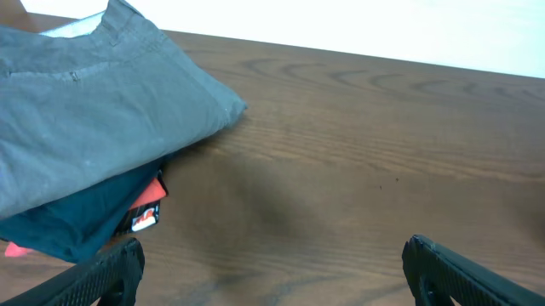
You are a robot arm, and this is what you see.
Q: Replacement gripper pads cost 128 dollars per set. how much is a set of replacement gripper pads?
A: A set costs 128 dollars.
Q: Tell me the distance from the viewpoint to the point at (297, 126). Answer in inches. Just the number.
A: 20.5
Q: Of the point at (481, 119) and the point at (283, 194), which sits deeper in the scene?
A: point at (481, 119)
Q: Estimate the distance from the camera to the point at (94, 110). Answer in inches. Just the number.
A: 11.8
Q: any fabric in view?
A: yes, on the left
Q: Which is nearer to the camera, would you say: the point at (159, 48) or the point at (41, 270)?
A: point at (41, 270)
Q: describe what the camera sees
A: A brown wood-grain surface with a pile of blue-grey and dark teal cloth on the left, a bit of red or pink under it, and two dark gripper tips at the bottom.
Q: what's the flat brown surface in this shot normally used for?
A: putting things on
